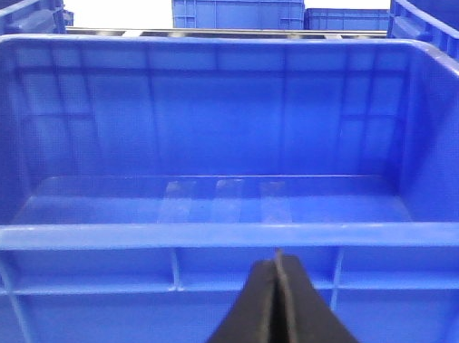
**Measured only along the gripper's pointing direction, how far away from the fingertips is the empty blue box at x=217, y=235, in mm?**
Around 54 mm.

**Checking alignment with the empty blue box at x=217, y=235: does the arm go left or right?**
Left.

